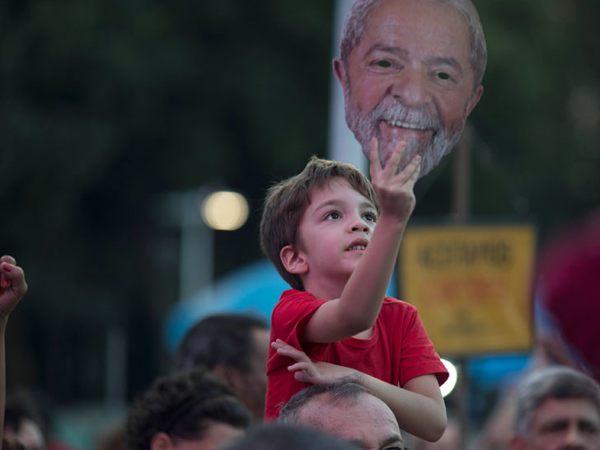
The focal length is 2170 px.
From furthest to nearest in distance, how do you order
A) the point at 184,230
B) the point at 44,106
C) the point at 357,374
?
the point at 184,230 → the point at 44,106 → the point at 357,374

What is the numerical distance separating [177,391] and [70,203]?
37001 millimetres

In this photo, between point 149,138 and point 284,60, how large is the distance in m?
4.28

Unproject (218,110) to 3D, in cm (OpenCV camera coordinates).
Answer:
(-185, -262, 4956)

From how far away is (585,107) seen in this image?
6436 centimetres

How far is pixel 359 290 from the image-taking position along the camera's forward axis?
4.62 meters

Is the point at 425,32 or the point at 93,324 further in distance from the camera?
the point at 93,324

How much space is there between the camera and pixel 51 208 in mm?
42175

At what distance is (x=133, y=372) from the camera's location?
53836 mm

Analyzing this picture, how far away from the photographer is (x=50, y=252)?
44.6m

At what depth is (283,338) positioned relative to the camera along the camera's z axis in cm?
507

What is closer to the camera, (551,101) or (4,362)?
(4,362)

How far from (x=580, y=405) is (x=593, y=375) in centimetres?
544

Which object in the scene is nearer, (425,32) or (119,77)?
(425,32)

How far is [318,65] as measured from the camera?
5036cm

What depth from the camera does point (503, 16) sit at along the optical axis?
186ft

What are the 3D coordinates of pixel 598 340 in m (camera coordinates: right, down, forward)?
(0.40, 0.15, 2.89)

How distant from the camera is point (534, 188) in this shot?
55658 mm

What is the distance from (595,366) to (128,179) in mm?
46315

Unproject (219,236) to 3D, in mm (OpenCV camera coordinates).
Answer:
(-2015, 300, 54572)

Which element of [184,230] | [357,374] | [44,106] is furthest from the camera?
[184,230]

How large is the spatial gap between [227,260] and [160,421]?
46.0m

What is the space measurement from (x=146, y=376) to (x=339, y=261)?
4922cm
